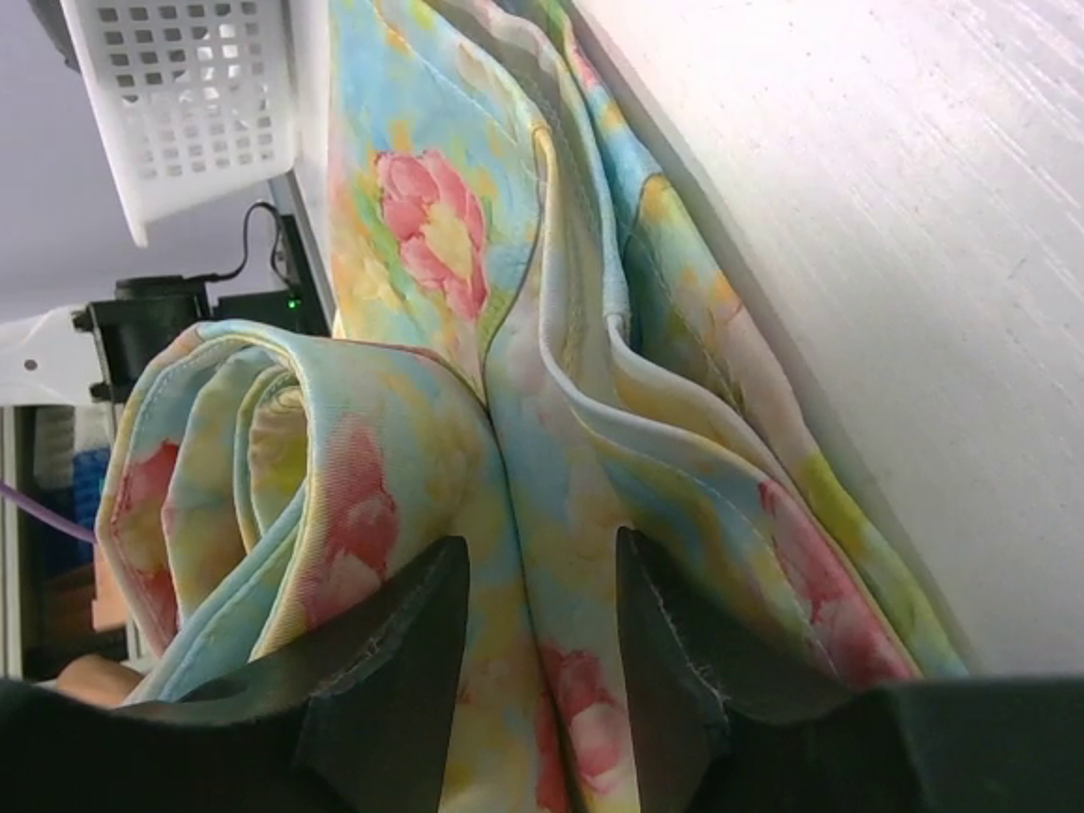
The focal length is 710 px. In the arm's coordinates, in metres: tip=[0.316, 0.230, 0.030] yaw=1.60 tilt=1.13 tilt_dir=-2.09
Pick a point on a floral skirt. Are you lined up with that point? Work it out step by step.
Floral skirt: at (437, 246)
Where the gripper would land if it went straight down: (565, 553)
Offset right in the picture ≈ -0.068 m
Offset up in the picture ≈ 0.059 m
Picture right, in the arm's axes = (cos(yaw), sin(yaw)) = (cos(1.60), sin(1.60)) = (-0.029, 1.000)
Picture up, in the arm's axes = (-sin(yaw), cos(yaw)) = (-1.000, -0.029)
Move = offset right × picture right + offset up × picture up = -0.068 × (-0.029, 1.000) + 0.059 × (-1.000, -0.029) = (-0.057, -0.070) m
New position = tip + move = (0.316, 0.230) + (-0.057, -0.070) = (0.259, 0.160) m
Length of the move = √((-0.057)² + (-0.070)²) = 0.090 m
Lined up (within 0.02 m)? 0.090 ≥ 0.02, so no
